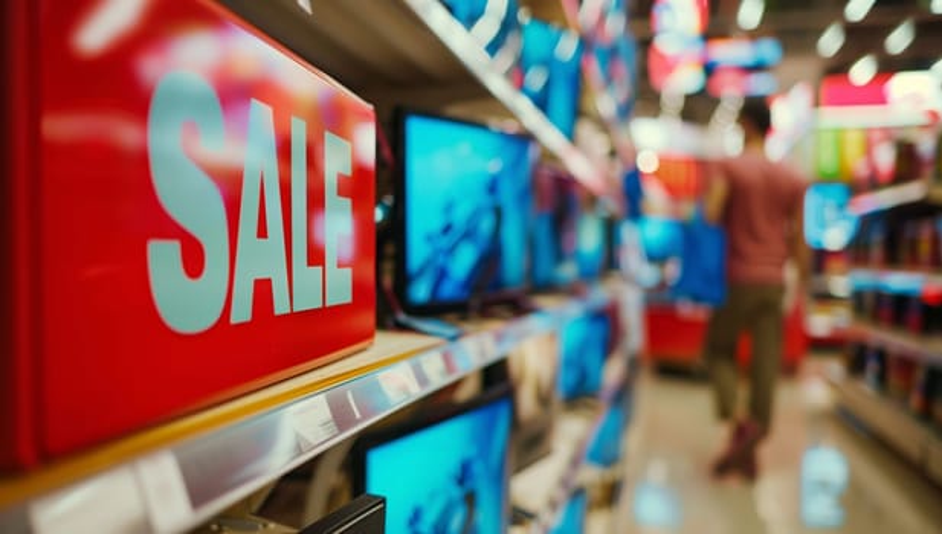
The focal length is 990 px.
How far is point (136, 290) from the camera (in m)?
1.75
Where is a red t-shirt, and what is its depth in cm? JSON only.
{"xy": [759, 215], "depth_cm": 464.7}
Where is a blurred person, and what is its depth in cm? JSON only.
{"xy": [753, 279], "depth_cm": 464.8}
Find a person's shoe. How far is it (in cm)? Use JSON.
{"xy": [739, 450], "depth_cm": 450.5}
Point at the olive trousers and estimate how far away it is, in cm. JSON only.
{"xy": [765, 348], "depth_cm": 467.2}
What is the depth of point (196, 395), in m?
1.81
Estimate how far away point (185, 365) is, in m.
1.80
